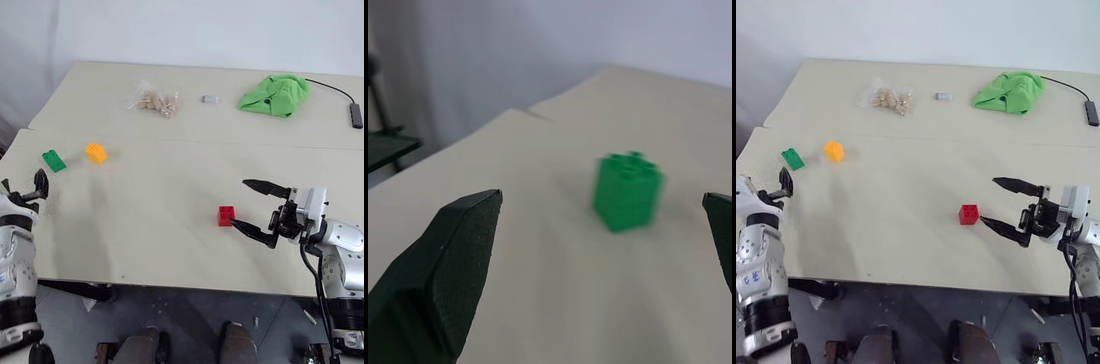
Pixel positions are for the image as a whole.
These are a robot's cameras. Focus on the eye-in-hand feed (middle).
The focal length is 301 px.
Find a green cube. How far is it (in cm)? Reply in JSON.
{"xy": [627, 191], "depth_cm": 19.1}
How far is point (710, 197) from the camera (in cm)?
9.8
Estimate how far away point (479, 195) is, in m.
0.091
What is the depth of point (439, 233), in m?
0.066
